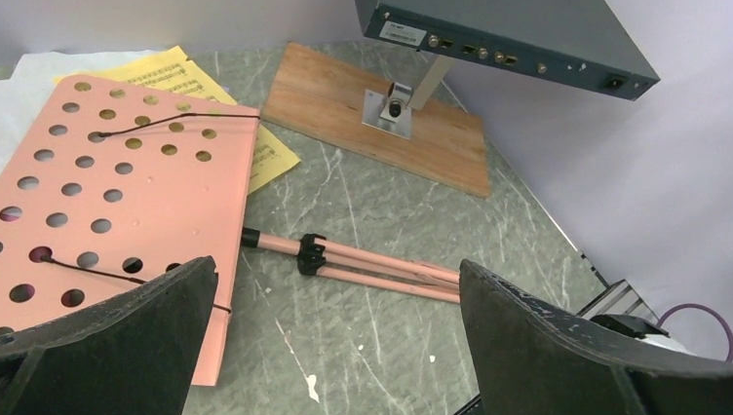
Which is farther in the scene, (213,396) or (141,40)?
(141,40)

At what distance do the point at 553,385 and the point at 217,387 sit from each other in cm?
45.9

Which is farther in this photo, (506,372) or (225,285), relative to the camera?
(225,285)

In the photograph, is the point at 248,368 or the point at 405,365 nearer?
the point at 248,368

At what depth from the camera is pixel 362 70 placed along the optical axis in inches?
33.90

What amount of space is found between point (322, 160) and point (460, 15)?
31.8cm

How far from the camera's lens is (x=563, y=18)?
0.589m

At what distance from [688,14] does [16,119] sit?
3.098ft

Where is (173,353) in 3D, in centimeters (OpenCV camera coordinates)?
(-5.3, 4.0, 11.2)

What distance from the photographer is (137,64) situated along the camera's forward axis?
0.654 meters

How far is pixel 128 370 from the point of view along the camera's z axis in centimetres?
8.9

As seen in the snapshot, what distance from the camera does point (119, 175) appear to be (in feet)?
1.609

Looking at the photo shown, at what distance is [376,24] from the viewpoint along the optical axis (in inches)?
17.73

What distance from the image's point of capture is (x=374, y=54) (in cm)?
93.3

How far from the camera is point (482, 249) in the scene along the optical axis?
28.88 inches

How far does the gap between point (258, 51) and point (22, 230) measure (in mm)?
514

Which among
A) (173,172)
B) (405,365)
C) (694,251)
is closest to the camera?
(173,172)

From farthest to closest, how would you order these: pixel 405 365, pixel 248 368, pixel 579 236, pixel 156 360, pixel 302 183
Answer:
pixel 579 236, pixel 302 183, pixel 405 365, pixel 248 368, pixel 156 360

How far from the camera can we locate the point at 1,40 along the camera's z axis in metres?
0.552

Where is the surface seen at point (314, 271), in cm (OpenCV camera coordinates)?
(-7.0, 8.5, 55.6)

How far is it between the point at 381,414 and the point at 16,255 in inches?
17.11

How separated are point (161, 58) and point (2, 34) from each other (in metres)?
0.201

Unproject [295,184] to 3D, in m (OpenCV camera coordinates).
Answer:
(-0.110, -0.035, 0.653)
